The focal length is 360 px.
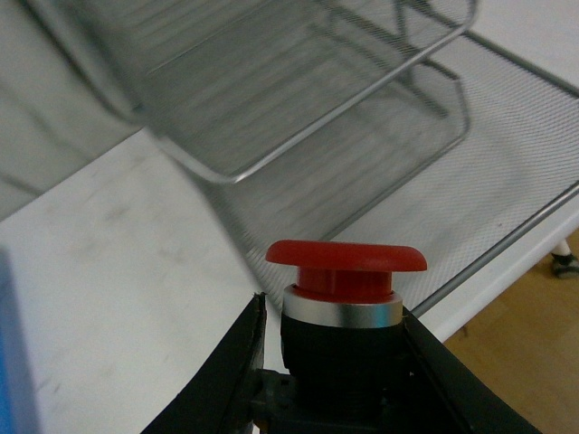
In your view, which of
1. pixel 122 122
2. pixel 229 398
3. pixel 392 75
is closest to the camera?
pixel 229 398

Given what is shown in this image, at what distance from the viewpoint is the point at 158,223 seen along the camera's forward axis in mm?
448

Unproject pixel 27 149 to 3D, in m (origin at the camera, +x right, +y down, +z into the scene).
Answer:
(-0.339, -0.094, 0.463)

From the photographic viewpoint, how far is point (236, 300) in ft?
1.201

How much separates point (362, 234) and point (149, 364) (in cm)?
25.1

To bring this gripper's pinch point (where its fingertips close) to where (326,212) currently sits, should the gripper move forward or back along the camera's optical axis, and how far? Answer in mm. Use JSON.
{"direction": "forward", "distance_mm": 291}

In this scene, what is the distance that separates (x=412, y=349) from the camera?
79 mm

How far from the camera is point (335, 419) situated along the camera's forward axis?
7.7 centimetres

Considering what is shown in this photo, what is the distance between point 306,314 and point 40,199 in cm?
58.1

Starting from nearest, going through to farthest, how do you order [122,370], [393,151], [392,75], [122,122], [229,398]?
[229,398], [392,75], [122,370], [393,151], [122,122]

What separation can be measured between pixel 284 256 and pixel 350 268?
1.6 centimetres

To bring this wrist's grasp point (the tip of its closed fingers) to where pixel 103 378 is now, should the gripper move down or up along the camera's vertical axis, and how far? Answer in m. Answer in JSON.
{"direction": "down", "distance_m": 0.138}

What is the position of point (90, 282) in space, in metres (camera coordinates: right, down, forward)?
(-0.237, 0.072, 0.429)

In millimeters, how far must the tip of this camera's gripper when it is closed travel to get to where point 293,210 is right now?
304

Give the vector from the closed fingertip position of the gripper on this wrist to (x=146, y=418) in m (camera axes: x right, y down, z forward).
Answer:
(-0.142, 0.162, 0.232)

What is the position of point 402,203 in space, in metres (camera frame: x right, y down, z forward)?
(0.118, -0.019, 0.377)

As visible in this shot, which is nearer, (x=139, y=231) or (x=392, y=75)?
(x=392, y=75)

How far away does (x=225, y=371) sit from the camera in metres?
0.070

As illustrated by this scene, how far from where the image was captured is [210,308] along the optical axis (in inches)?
14.61

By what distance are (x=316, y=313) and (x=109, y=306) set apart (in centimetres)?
39.5

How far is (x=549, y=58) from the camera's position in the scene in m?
0.395

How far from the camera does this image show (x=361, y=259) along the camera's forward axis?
0.250ft

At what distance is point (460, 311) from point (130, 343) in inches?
12.83

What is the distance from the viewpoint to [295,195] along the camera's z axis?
0.414 meters

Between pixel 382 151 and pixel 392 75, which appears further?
pixel 382 151

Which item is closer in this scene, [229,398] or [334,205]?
[229,398]
